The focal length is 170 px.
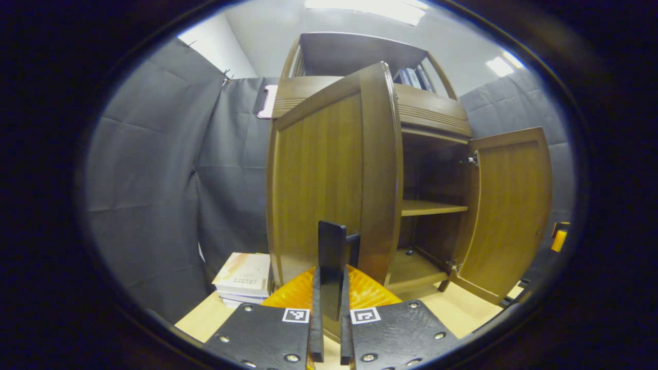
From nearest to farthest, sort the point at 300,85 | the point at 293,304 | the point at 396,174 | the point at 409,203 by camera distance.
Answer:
1. the point at 293,304
2. the point at 396,174
3. the point at 300,85
4. the point at 409,203

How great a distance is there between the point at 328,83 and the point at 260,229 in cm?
91.3

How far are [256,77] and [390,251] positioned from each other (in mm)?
1606

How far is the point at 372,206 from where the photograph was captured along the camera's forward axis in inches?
5.99

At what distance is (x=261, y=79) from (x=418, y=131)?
53.45 inches

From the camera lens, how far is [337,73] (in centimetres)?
75.4

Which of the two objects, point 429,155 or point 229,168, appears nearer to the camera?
point 429,155

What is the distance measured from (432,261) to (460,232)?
0.21 meters

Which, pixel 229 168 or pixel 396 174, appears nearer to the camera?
pixel 396 174

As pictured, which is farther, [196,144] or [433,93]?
[196,144]

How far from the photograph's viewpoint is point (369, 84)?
0.496 ft

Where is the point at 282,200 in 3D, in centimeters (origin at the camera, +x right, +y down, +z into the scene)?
(-9.3, 3.1, 32.9)

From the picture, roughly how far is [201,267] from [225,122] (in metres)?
1.09

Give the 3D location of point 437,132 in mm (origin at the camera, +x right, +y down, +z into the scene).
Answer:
(325, -184, 380)

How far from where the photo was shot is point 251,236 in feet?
2.93

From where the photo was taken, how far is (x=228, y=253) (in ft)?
2.75

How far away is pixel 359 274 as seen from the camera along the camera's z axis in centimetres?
11.7

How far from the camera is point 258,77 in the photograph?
3.390 feet

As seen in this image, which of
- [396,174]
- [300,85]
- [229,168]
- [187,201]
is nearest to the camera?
[396,174]

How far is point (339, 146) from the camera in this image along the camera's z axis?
190 millimetres

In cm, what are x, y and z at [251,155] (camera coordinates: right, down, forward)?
(-47.2, -22.4, 92.4)

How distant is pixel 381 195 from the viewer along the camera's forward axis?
0.478ft
